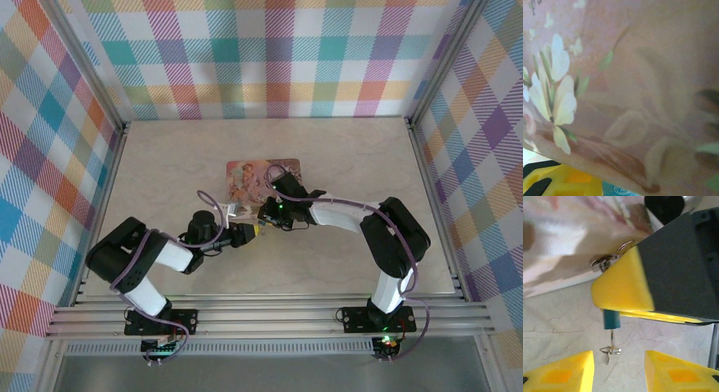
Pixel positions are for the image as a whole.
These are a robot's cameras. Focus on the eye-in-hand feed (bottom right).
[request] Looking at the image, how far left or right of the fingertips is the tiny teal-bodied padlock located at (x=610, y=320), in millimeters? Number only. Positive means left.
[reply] 5
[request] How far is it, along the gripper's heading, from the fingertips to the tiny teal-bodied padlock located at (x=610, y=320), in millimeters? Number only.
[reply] 17
